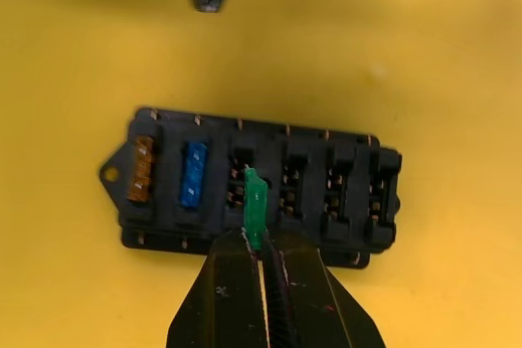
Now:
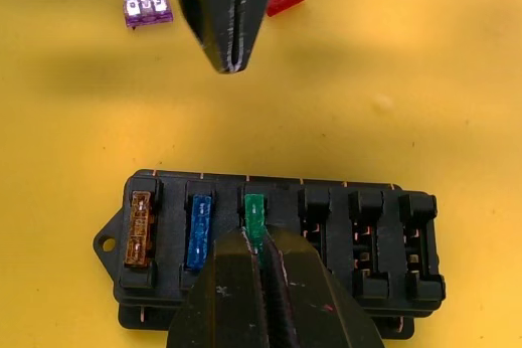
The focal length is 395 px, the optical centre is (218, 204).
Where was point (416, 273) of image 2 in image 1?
[375, 218]
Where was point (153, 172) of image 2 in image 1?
[153, 113]
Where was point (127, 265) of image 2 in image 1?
[130, 200]
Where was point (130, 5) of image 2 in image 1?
out of view
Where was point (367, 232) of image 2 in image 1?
[339, 181]
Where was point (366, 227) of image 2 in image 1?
[339, 176]
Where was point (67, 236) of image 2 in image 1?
[73, 163]
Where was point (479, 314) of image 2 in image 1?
[424, 253]
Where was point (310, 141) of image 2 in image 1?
[301, 87]
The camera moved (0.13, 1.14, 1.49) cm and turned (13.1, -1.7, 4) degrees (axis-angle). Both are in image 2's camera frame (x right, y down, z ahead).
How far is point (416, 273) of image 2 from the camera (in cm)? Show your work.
In image 1: (375, 218)
Lens distortion: small
Corrected for the turn = (375, 218) rotated by (-13.1, 1.7, -4) degrees = (398, 299)
Disparity in y = 299 - 273 = 26 px
Pixels from centre = 299 - 204 = 95 px
Depth = (focal length * move down - pixels from centre * move ahead) / disparity = (395 * 1.14 - 95 * 1.49) / 26 = (450.3 - 141.55) / 26 = 308.75 / 26 = 11.9 cm
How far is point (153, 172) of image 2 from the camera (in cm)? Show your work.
In image 1: (153, 113)
Lens distortion: small
Corrected for the turn = (153, 113) rotated by (-13.1, 1.7, -4) degrees = (164, 209)
Disparity in y = 209 - 172 = 37 px
Pixels from centre = 209 - 204 = 5 px
Depth = (focal length * move down - pixels from centre * move ahead) / disparity = (395 * 1.14 - 5 * 1.49) / 37 = (450.3 - 7.45) / 37 = 442.85 / 37 = 12.0 cm
